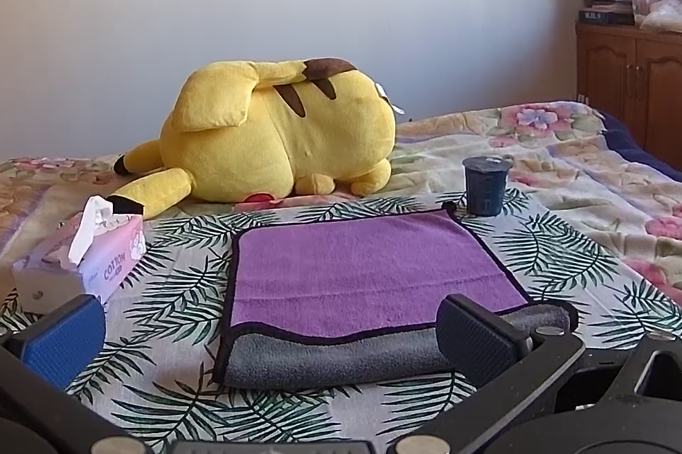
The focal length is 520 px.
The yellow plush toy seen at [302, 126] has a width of two hundred eleven millimetres.
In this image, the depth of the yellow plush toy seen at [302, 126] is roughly eight hundred one millimetres.
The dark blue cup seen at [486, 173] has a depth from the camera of six hundred twelve millimetres.
